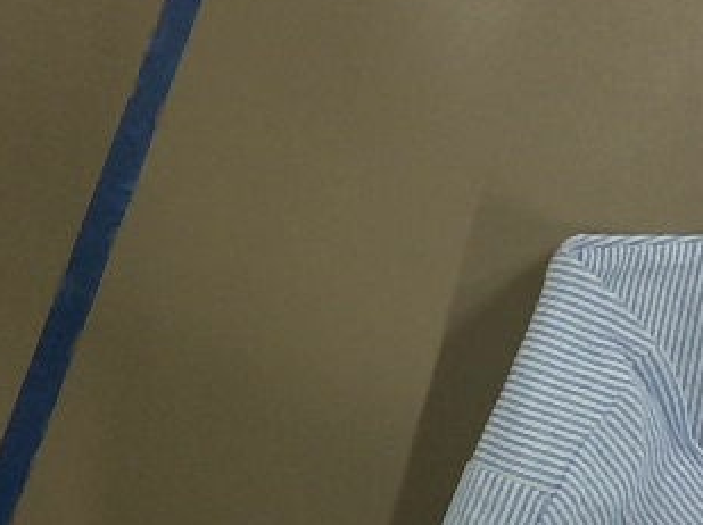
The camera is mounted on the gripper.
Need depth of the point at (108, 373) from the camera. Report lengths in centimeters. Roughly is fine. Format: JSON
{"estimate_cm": 30}
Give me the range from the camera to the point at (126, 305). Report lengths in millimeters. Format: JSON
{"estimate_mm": 301}
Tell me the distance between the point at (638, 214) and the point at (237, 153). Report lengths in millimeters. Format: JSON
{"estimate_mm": 128}
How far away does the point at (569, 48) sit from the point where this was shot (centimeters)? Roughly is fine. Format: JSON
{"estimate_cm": 34}
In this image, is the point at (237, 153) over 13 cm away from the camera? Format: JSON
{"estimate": true}
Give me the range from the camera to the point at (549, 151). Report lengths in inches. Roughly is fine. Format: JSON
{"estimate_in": 13}
